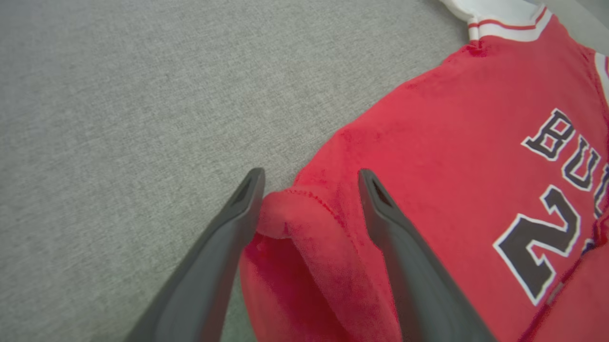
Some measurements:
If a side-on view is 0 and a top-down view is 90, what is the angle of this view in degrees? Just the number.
67

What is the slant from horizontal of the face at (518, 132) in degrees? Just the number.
3

